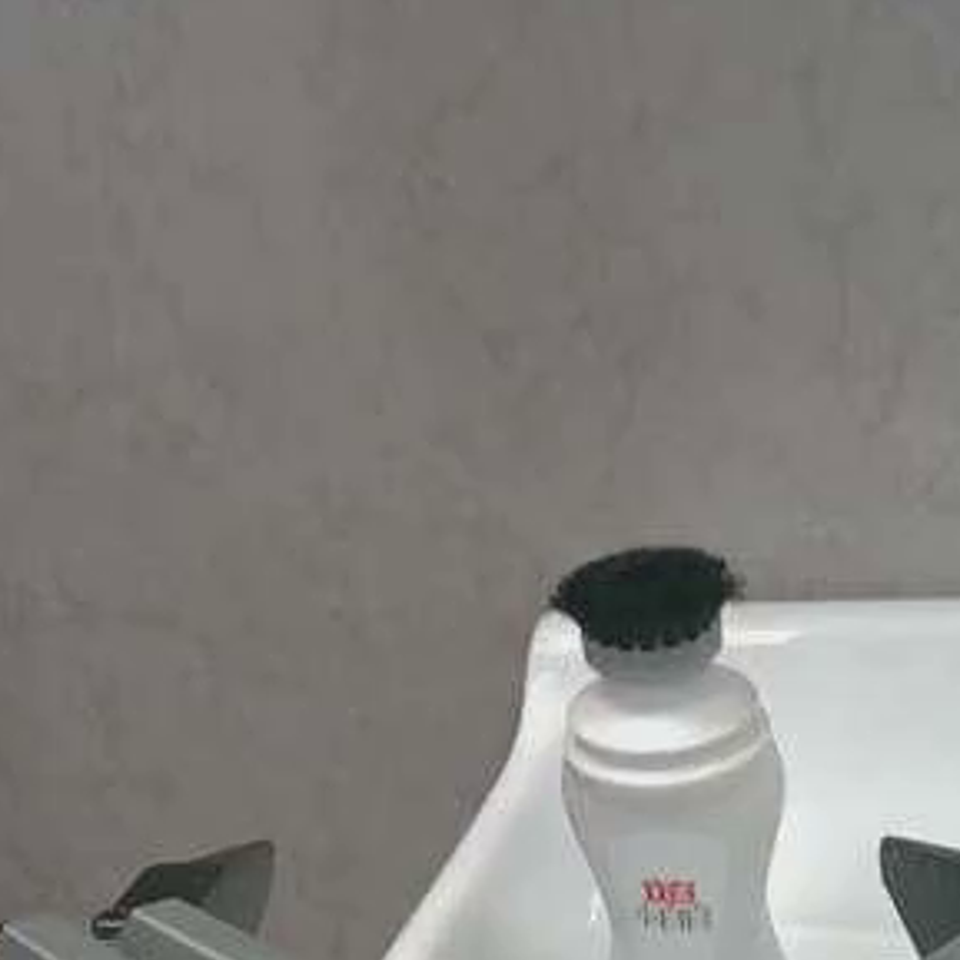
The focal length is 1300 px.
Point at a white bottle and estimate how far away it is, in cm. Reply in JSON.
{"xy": [675, 762], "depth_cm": 23.2}
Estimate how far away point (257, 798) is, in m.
0.53
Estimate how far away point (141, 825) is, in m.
0.55
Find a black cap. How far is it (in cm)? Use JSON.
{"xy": [646, 599], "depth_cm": 23.3}
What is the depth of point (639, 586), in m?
0.23
